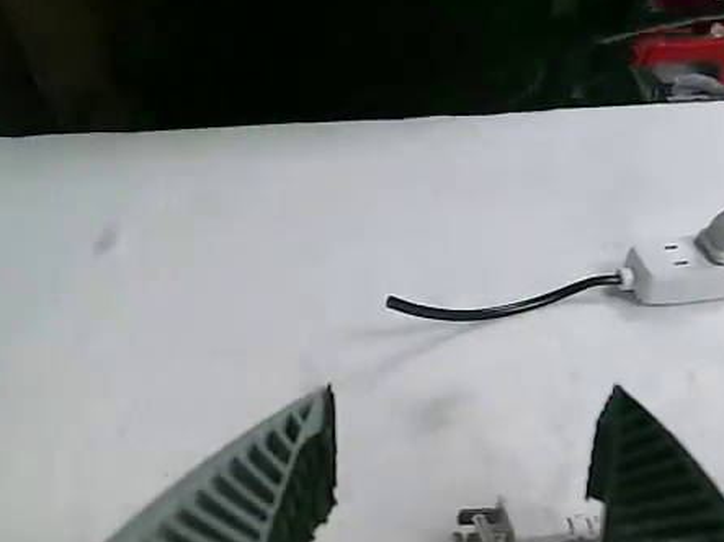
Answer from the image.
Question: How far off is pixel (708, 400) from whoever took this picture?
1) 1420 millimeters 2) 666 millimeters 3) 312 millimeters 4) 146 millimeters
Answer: 3)

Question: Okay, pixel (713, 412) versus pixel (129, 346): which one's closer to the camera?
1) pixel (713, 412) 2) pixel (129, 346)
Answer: 1)

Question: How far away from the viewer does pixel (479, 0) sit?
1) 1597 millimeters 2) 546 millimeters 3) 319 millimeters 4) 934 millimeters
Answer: 2)

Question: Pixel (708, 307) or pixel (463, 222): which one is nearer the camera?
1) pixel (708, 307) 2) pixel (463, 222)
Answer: 1)

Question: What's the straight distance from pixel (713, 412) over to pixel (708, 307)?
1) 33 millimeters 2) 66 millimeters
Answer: 2)

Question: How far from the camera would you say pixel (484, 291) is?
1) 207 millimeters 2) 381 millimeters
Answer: 2)

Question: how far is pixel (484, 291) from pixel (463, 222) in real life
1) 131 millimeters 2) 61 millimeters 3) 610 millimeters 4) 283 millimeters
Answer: 2)

